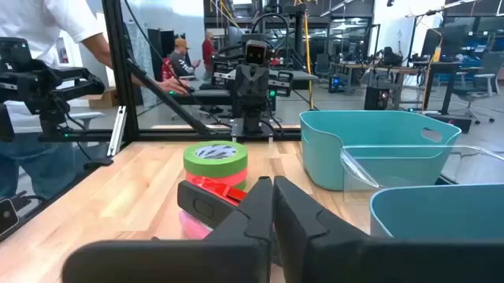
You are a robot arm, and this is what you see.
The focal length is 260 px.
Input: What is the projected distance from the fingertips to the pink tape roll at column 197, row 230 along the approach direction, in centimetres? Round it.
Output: Roughly 18 centimetres.
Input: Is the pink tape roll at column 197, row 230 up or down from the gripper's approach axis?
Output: Move the gripper down.
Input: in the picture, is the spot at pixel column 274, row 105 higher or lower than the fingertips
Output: In the picture, the spot at pixel column 274, row 105 appears higher than the fingertips.
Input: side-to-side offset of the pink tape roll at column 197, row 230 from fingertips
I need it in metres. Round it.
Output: From here, 0.08 metres left.
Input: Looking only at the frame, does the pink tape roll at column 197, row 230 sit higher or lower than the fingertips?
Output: The pink tape roll at column 197, row 230 is lower in the frame.
